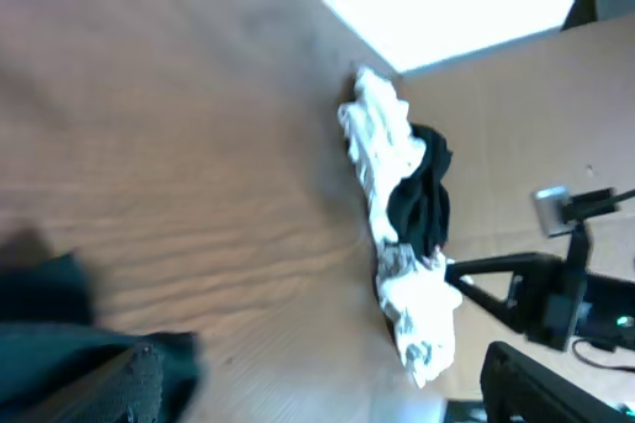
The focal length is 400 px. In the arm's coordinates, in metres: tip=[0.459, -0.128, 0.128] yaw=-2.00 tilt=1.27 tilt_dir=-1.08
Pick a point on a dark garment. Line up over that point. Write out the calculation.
Dark garment: pixel (12, 345)
Where the gripper would land: (52, 369)
Offset right in the image ≈ -0.017 m
Offset up in the image ≈ 0.006 m
Image right, in the arm's axes = (cos(yaw), sin(yaw)) = (cos(-2.00), sin(-2.00)) = (-0.416, -0.909)
Image up, in the arm's axes = (-sin(yaw), cos(yaw)) = (0.909, -0.416)
Move = offset right × image right + offset up × image up = -0.017 × (-0.416, -0.909) + 0.006 × (0.909, -0.416) = (0.013, 0.013) m
Goal = tip + move = (0.459, -0.128) + (0.013, 0.013) = (0.472, -0.115) m
Length of the move = √(0.013² + 0.013²) = 0.018 m
Lined up already (within 0.02 m)? 0.018 < 0.02, so yes
